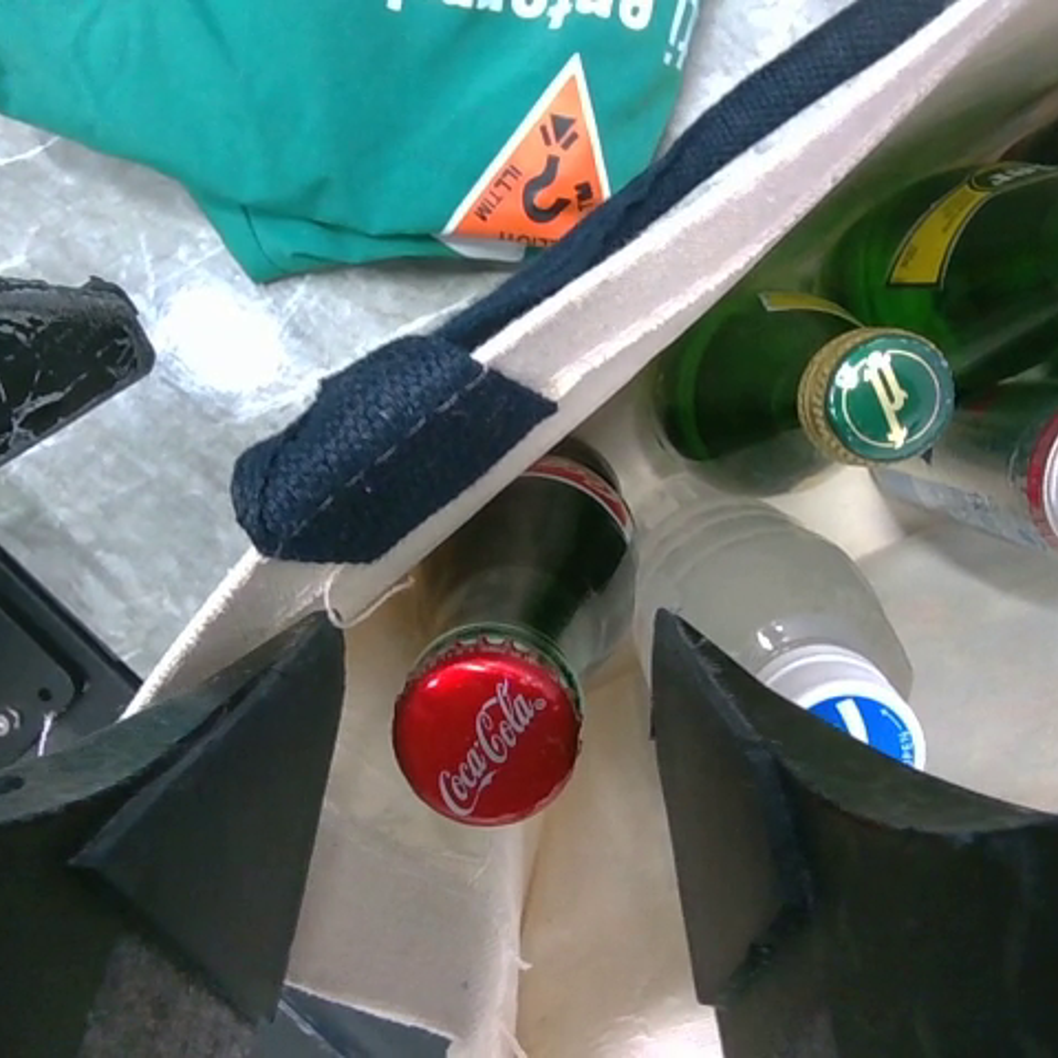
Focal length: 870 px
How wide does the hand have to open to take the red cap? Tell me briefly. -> 2.6 cm or so.
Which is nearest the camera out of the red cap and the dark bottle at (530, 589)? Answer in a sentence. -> The red cap is in front.
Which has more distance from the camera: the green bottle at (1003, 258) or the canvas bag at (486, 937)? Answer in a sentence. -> I'd go with the green bottle.
